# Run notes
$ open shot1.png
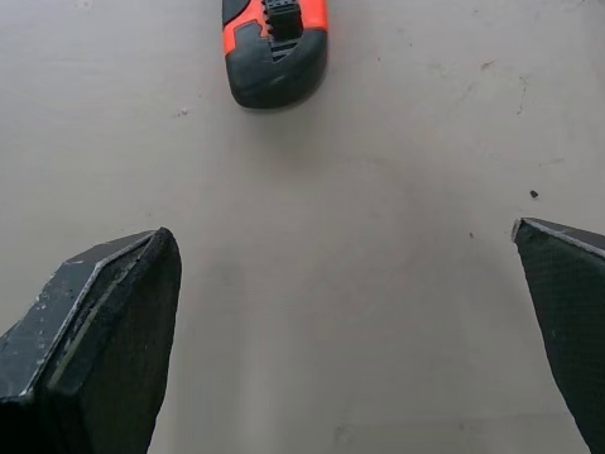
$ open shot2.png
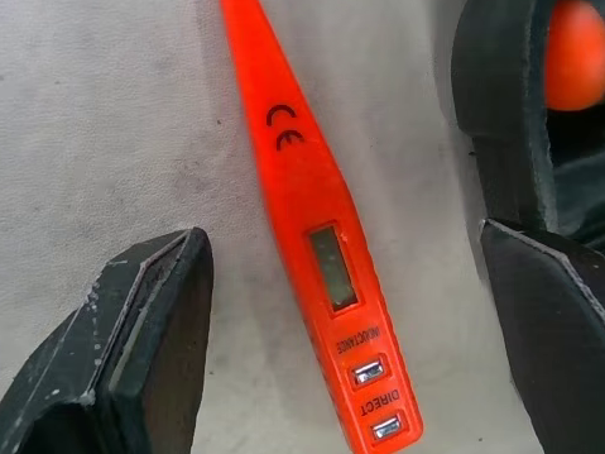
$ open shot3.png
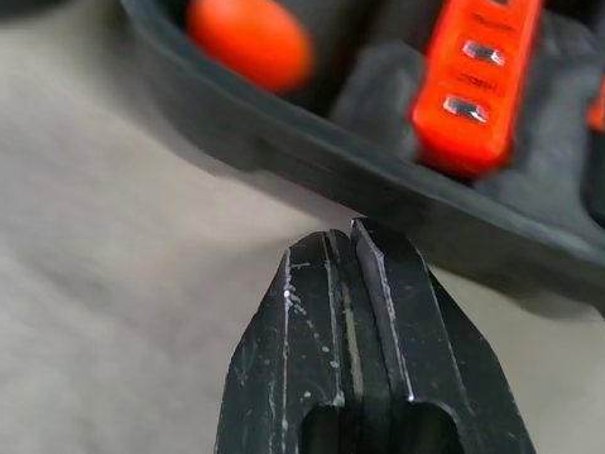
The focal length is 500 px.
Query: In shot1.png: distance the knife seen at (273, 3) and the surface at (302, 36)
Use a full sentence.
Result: The distance separating the knife seen at (273, 3) and the surface at (302, 36) is roughly 14 millimeters.
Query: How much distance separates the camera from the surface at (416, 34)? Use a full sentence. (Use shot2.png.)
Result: The camera sees the surface at (416, 34) at a depth of 112 millimeters.
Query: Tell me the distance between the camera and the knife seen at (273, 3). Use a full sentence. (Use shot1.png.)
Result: The camera is separated from the knife seen at (273, 3) by 150 millimeters.
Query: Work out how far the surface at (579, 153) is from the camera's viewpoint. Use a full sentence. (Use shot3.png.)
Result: The camera sees the surface at (579, 153) at a depth of 95 millimeters.
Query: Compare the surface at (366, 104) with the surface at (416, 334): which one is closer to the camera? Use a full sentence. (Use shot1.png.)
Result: From the camera's viewpoint, the closer of the surface at (366, 104) and the surface at (416, 334) is the surface at (416, 334).
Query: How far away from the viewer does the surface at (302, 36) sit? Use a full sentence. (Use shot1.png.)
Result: Seen from the camera, the surface at (302, 36) lies at a depth of 150 millimeters.
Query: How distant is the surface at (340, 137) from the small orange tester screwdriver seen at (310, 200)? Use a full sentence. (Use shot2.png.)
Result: The distance of the small orange tester screwdriver seen at (310, 200) from the surface at (340, 137) is about 20 millimeters.
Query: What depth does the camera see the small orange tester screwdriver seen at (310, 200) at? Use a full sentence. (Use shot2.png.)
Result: The estimated depth of the small orange tester screwdriver seen at (310, 200) from the camera is 100 millimeters.
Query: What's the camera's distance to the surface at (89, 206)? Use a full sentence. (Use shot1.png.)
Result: Relative to the camera, the surface at (89, 206) sits at a depth of 148 millimeters.
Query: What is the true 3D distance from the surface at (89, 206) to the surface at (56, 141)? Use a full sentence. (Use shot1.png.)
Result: The straight-line distance between the surface at (89, 206) and the surface at (56, 141) is 28 millimeters.
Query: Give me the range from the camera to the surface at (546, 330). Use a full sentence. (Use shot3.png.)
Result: Looking through the camera, the surface at (546, 330) is about 107 millimeters away.
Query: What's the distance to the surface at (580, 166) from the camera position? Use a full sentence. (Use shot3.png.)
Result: From where the picture was taken, the surface at (580, 166) is about 94 millimeters away.
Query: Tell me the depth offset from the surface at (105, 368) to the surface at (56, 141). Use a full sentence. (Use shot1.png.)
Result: Measured from the camera, the surface at (56, 141) sits behind the surface at (105, 368) by 97 millimeters.
